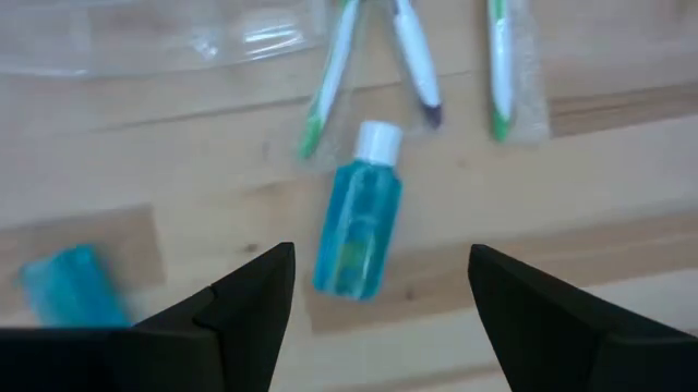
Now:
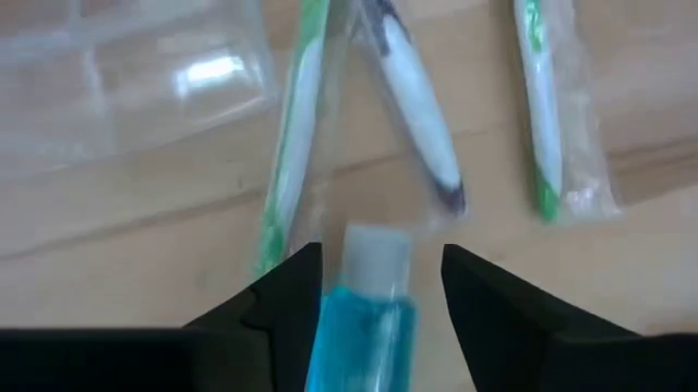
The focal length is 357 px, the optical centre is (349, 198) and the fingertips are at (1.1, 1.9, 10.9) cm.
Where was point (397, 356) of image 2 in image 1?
[386, 208]
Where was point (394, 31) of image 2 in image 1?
[403, 0]
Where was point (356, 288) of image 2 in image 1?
[362, 157]
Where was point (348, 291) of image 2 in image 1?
[358, 159]
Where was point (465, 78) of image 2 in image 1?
[449, 35]
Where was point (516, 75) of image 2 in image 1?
[484, 35]
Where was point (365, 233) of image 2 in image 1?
[373, 125]
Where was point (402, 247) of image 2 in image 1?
[396, 136]
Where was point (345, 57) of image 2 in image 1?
[369, 14]
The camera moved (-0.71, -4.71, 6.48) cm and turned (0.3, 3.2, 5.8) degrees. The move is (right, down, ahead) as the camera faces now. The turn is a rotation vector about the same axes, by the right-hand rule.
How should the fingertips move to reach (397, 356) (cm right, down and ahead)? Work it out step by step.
Same point in image 1: (386, 208)
Lens distortion: small
Corrected for the turn = (386, 208) rotated by (-0.3, -3.2, -5.8) degrees = (367, 207)
Disparity in y = 207 − 356 = -149 px
Pixels from centre = 207 − 198 = 9 px
Depth = (focal length × move down − pixels from centre × move ahead) / disparity = (357 × (-4.71) − 9 × 6.48) / (-149) = (-1681.47 − 58.32) / (-149) = -1739.79 / (-149) = 11.7 cm
Right of the camera = (x − centre x) × depth / focal length = (397 − 349) × 11.7 / 357 = 1.6 cm
Down from the camera = (y − centre y) × depth / focal length = (356 − 198) × 11.7 / 357 = 5.2 cm
From the fingertips = (right, down, depth) − fingertips = (1.6, 5.2, 11.7) − (1.1, 1.9, 10.9) = (0.5, 3.3, 0.8) cm
Between the fingers? no
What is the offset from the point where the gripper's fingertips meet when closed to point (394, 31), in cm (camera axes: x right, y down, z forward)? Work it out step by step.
Same point in image 1: (403, 0)
Lens distortion: small
Corrected for the turn = (403, 0) rotated by (-0.3, -3.2, -5.8) degrees = (363, 0)
Disparity in x = 363 − 394 = -31 px
Pixels from centre = 363 − 349 = 14 px
Depth = (focal length × move right − pixels from centre × move ahead) / disparity = (357 × (-0.71) − 14 × 6.48) / (-31) = (-253.47 − 90.72) / (-31) = -344.19 / (-31) = 11.1 cm
Right of the camera = (x − centre x) × depth / focal length = (394 − 349) × 11.1 / 357 = 1.4 cm
Down from the camera = (y − centre y) × depth / focal length = (31 − 198) × 11.1 / 357 = -5.2 cm
From the fingertips = (right, down, depth) − fingertips = (1.4, -5.2, 11.1) − (1.1, 1.9, 10.9) = (0.3, -7.1, 0.2) cm
Between the fingers? no
